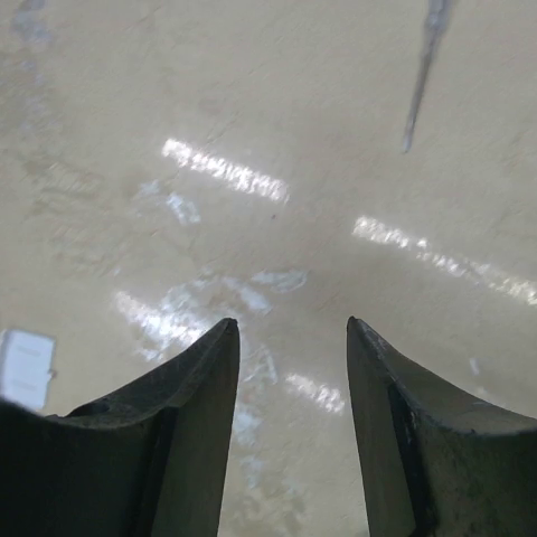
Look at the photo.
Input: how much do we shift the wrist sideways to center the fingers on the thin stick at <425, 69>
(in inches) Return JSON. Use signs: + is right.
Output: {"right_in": 2.9}
